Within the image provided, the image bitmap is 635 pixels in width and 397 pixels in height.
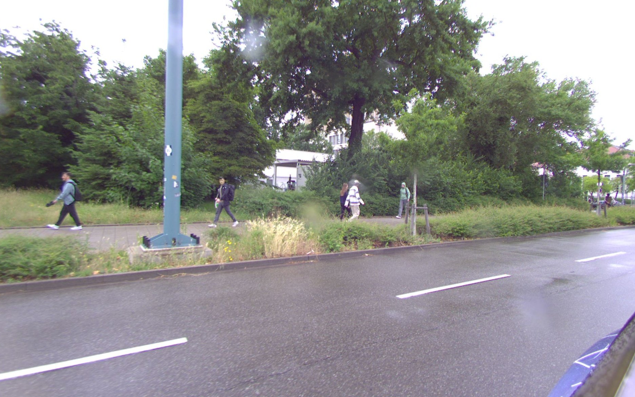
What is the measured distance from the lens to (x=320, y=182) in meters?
16.3

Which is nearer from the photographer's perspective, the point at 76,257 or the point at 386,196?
the point at 76,257

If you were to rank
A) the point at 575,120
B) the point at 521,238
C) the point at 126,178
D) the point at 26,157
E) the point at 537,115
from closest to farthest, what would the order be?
the point at 521,238 → the point at 126,178 → the point at 26,157 → the point at 575,120 → the point at 537,115

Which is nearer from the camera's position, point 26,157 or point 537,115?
point 26,157

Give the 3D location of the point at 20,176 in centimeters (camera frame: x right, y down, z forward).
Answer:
(-1645, -118, 1845)

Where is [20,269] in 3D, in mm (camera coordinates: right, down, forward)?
(-4804, 1101, 5418)

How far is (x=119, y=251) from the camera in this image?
7200 millimetres

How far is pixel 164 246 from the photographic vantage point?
22.2 ft

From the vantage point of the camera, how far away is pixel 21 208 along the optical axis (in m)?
11.0

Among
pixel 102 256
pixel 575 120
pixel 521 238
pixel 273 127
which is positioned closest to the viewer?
pixel 102 256

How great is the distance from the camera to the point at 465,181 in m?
21.1

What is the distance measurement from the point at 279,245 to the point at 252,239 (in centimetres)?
62

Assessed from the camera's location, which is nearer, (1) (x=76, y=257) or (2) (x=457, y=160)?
(1) (x=76, y=257)

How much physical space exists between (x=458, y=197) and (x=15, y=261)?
2088 cm

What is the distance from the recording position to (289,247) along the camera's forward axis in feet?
25.2

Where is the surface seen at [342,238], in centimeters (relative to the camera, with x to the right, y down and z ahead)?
(69, 106, 933)

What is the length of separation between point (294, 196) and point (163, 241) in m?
8.98

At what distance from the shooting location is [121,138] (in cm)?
1312

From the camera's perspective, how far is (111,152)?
13986mm

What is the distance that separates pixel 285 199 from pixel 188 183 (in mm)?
4774

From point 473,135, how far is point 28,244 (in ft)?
90.4

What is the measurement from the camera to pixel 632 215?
61.6 feet

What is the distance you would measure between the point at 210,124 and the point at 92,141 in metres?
8.80
